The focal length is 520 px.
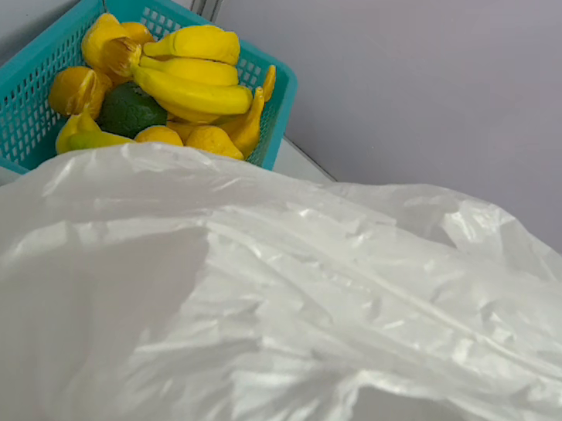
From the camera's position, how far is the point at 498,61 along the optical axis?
2.064 feet

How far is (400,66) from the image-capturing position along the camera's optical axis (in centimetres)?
69.7

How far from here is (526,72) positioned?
24.34 inches

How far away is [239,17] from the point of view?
797 mm

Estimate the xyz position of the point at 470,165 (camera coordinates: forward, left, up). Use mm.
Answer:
(704, -255, 58)

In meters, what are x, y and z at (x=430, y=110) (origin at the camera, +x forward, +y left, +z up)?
(0.700, -0.200, 0.127)

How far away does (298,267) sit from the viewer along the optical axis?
0.111 meters

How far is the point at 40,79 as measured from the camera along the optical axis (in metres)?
0.520

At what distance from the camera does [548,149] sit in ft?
2.113

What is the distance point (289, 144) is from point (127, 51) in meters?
0.297

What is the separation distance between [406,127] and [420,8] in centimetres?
15.2

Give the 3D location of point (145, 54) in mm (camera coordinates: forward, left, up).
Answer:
(546, 144, 155)

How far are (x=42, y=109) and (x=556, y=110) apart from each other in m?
0.583

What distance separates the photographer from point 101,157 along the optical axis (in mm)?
135

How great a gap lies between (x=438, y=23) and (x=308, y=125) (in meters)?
0.246

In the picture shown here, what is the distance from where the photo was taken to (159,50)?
1.765 ft
